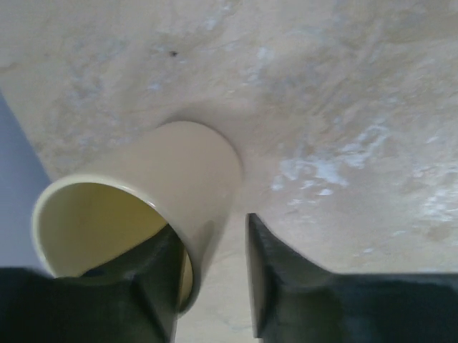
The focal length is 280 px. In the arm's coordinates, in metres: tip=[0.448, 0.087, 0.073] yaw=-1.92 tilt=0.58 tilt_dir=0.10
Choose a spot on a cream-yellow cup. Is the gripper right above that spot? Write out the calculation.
Cream-yellow cup: at (177, 176)
Spot straight below the gripper: (217, 220)
Error right in the picture ≈ -0.011 m
Error up in the picture ≈ 0.031 m
Picture right, in the arm's axes = (cos(yaw), sin(yaw)) = (cos(-1.92), sin(-1.92)) = (-0.342, -0.940)
Picture up, in the arm's axes = (-sin(yaw), cos(yaw)) = (0.940, -0.342)
Move = error right · picture right + error up · picture up = -0.011 · (-0.342, -0.940) + 0.031 · (0.940, -0.342) = (0.033, 0.000) m
Target = tip + move = (0.448, 0.087) + (0.033, 0.000) = (0.481, 0.087) m
Distance to move = √(0.033² + 0.000²) = 0.033 m
Lined up (within 0.02 m)? 0.033 ≥ 0.02, so no
